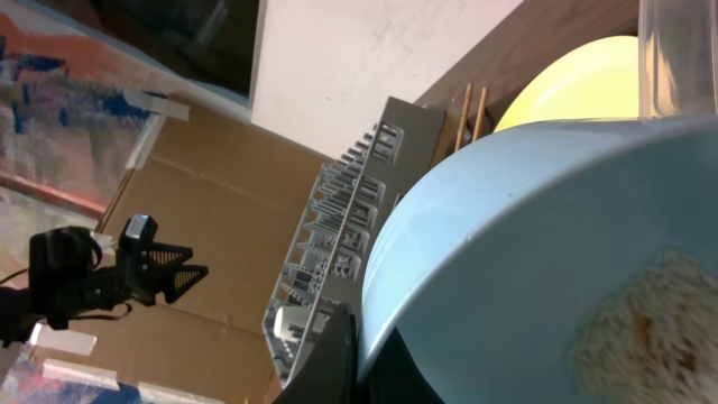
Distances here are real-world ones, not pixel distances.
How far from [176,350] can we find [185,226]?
1.140ft

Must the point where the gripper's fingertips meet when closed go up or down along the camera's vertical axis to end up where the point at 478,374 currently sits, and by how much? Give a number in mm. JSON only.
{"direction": "down", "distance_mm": 30}

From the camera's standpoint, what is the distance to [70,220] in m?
0.980

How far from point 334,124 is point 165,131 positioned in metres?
0.520

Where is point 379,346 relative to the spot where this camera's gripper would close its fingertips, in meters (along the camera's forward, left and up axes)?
(-0.026, -0.005, 0.007)

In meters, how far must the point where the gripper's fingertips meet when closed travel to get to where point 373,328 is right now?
0.024

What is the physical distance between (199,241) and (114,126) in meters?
0.414

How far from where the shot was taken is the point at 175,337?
1.009 metres

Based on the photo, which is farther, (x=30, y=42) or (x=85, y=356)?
(x=30, y=42)

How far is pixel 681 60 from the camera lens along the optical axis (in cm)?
14.9

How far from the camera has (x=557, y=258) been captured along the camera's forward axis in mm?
123

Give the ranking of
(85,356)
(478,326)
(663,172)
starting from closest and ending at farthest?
1. (663,172)
2. (478,326)
3. (85,356)

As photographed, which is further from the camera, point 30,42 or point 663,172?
point 30,42

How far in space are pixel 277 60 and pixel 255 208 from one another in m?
0.481

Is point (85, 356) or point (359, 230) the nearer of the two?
point (359, 230)

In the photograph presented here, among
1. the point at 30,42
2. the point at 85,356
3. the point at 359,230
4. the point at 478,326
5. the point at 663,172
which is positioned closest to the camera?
the point at 663,172

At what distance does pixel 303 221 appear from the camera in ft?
3.225

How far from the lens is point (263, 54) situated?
0.824 metres

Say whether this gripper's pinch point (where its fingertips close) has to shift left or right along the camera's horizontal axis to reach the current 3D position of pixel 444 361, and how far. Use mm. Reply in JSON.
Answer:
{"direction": "right", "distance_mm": 32}

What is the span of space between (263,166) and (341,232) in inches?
27.89

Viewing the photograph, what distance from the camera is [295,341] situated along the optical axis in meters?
0.681

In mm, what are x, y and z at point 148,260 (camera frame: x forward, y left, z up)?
(507, 290, -85)

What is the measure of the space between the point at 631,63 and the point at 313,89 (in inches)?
28.32

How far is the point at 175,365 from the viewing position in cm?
99.9

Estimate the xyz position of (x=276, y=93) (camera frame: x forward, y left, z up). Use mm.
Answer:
(971, 211, 285)

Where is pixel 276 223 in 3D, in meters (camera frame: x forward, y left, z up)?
(1.147, 0.249, -0.074)

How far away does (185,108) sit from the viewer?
1.121 metres
